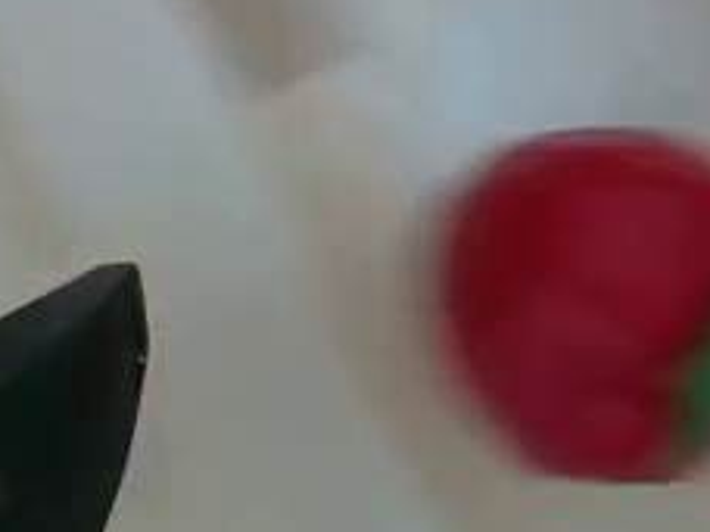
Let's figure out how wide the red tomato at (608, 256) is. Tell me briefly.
Around 0.051 m across.

